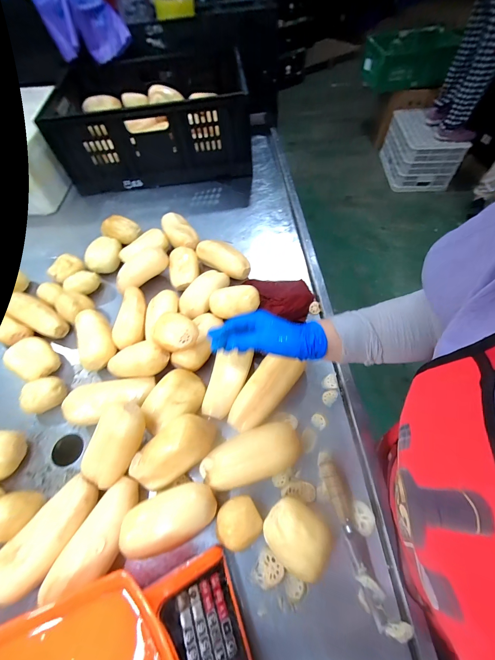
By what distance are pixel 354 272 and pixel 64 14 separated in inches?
65.94

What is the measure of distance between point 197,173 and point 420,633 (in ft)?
3.805

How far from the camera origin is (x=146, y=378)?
0.522 meters

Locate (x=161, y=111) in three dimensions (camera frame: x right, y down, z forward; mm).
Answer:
(-248, -630, 780)

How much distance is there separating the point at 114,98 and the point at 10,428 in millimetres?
1139

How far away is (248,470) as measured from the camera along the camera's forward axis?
16.48 inches

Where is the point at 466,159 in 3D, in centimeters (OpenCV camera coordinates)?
(168.6, -131.0, 208.3)

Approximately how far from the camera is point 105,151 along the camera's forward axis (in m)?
0.854

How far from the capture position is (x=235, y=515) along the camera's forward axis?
402mm

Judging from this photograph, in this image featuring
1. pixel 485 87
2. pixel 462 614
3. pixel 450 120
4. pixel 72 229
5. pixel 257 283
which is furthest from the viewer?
pixel 450 120

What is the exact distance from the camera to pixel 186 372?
1.695ft

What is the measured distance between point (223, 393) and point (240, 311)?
0.172 metres

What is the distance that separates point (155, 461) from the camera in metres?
0.428

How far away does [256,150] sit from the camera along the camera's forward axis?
1.053 meters

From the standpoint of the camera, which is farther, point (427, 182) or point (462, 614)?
point (427, 182)

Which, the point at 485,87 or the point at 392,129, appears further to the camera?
the point at 392,129

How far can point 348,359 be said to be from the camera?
0.408 meters

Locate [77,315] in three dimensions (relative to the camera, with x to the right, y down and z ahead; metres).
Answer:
(-0.383, -0.033, 0.610)

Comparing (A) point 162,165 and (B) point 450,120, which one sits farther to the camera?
(B) point 450,120

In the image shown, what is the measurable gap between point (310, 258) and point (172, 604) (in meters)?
0.680

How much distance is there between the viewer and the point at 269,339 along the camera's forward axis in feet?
1.314

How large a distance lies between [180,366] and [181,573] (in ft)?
1.014

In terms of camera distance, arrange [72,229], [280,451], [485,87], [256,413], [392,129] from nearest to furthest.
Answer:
[280,451]
[256,413]
[72,229]
[485,87]
[392,129]
